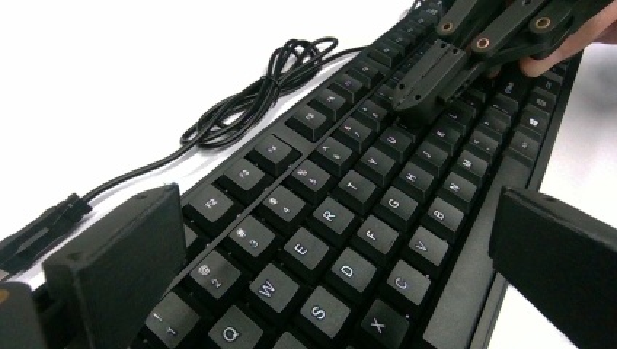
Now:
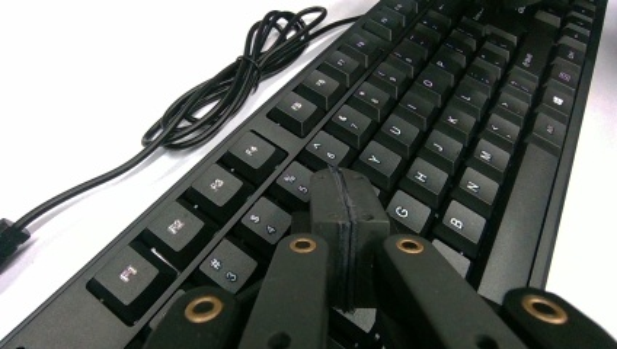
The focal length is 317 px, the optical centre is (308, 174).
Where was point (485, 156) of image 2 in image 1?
[466, 163]
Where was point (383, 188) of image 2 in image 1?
[379, 184]
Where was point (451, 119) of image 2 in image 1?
[439, 133]
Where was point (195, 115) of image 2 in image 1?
[225, 122]
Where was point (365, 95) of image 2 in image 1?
[367, 110]
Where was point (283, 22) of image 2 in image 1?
[300, 49]
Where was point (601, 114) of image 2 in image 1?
[576, 136]
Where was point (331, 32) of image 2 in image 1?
[340, 59]
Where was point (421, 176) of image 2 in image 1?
[411, 177]
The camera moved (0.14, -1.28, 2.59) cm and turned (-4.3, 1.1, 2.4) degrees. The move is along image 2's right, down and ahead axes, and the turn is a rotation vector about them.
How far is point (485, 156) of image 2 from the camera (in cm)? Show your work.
In image 1: (466, 163)
Lens distortion: small
Without the rotation = (466, 163) rotated by (4.3, -1.1, -2.4) degrees = (458, 133)
Parallax in x = 458 − 485 = -27 px
Pixels from centre = 458 − 308 = 150 px
Depth = (focal length × move right − pixels from centre × move ahead) / parallax = (317 × 0.14 − 150 × 2.59) / (-27) = (44.38 − 388.5) / (-27) = -344.12 / (-27) = 12.7 cm
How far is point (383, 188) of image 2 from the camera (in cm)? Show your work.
In image 1: (379, 184)
Lens distortion: small
Without the rotation = (379, 184) rotated by (4.3, -1.1, -2.4) degrees = (373, 157)
Parallax in y = 157 − 188 = -31 px
Pixels from centre = 157 − 174 = -17 px
Depth = (focal length × move down − pixels from centre × move ahead) / parallax = (317 × (-1.28) − (-17) × 2.59) / (-31) = (-405.76 − (-44.03)) / (-31) = -361.73 / (-31) = 11.7 cm
